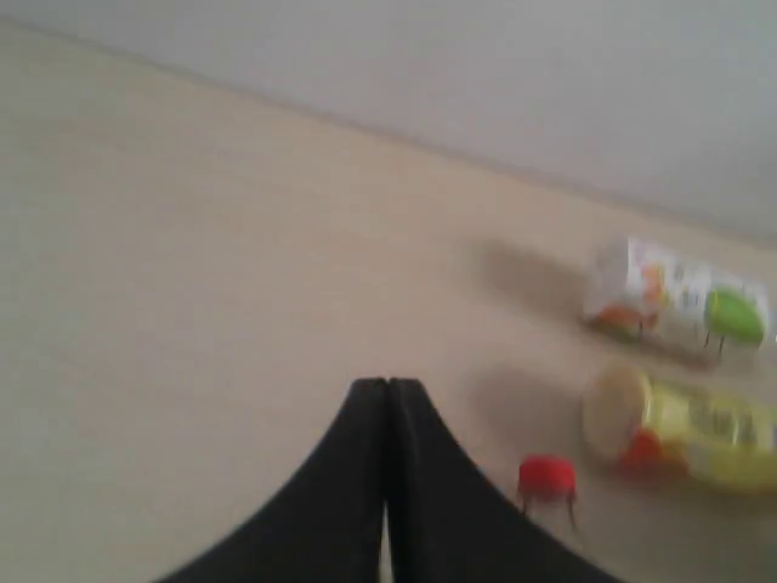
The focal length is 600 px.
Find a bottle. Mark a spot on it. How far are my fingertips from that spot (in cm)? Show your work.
Where the fingertips would meet: at (394, 423), depth ≈ 12.0 cm
Bottle: at (651, 294), depth ≈ 41.8 cm
Forward = object depth − fingertip depth = 41.8 − 12.0 = 29.8 cm
Right of the fingertips ≈ 18.3 cm
Down from the fingertips ≈ -1.1 cm
Straight-line distance = √(forward² + right² + down²) = √(29.8² + 18.3² + (-1.1)²) = 35.0 cm
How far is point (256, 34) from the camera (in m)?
0.47
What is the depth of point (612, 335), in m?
0.45
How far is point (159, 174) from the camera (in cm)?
43.1
